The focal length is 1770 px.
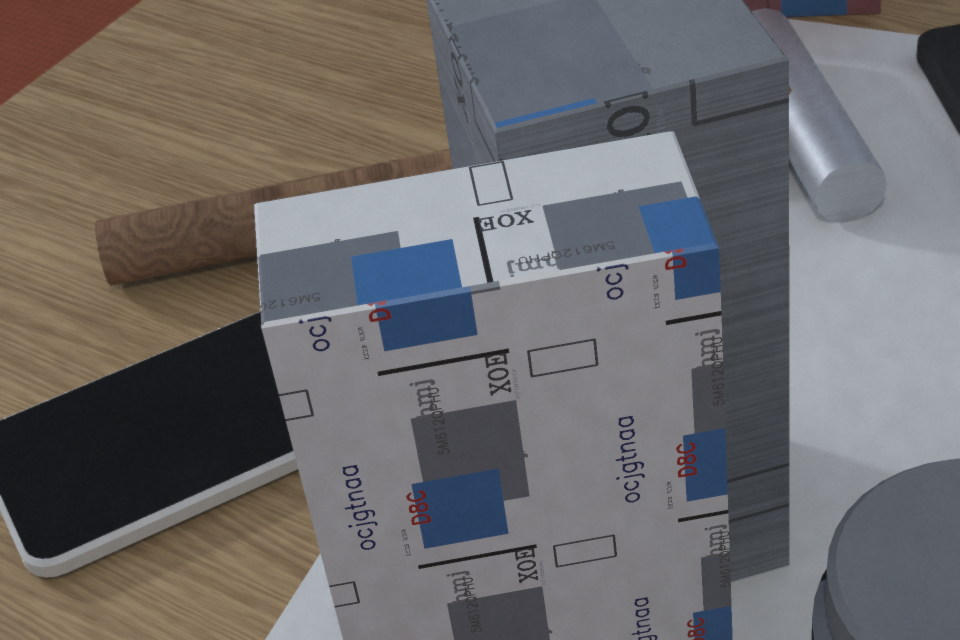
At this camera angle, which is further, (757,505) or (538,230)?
(757,505)

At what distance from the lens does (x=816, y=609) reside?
411 mm

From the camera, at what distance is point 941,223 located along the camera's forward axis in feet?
2.09

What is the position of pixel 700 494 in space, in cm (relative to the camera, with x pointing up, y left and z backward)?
(-3.8, -4.8, -38.6)

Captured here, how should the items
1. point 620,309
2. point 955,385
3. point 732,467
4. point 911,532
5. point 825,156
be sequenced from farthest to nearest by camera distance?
point 825,156, point 955,385, point 732,467, point 911,532, point 620,309

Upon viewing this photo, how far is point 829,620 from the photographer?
39.9 centimetres

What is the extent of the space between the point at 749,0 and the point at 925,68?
8.7 cm

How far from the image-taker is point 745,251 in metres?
0.44

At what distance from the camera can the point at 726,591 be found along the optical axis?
408mm

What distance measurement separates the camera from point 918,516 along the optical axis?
0.40 meters

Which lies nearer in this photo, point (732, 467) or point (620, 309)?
point (620, 309)

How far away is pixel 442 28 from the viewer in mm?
440

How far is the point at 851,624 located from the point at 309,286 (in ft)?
0.46

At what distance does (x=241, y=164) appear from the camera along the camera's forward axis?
0.72 metres

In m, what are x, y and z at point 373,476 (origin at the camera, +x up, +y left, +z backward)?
(-0.033, 0.022, -0.369)

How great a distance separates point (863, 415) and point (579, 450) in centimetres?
22.3

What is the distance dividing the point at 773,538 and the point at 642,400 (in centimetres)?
16.7

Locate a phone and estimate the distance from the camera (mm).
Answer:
(142, 449), 585 mm
